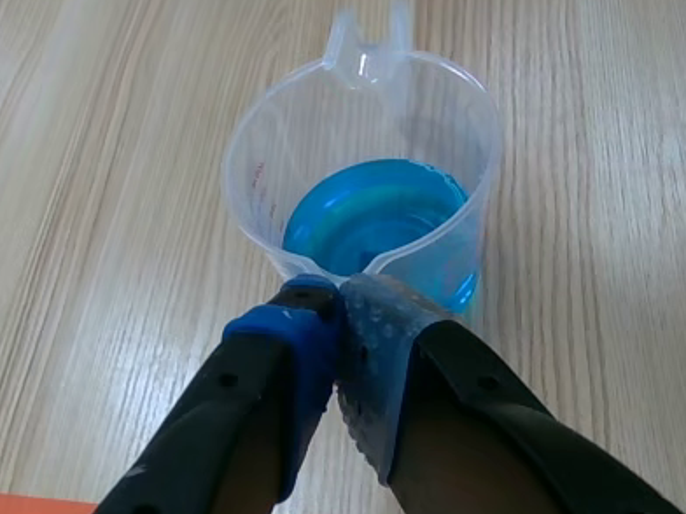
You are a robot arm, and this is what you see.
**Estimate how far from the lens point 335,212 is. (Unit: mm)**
292 millimeters

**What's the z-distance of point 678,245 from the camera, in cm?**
28.7 centimeters

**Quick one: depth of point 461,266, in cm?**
24.5 centimeters

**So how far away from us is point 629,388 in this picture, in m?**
0.257 meters

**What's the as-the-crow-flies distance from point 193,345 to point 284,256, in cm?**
11.2 centimeters

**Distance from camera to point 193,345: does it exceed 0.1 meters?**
Yes

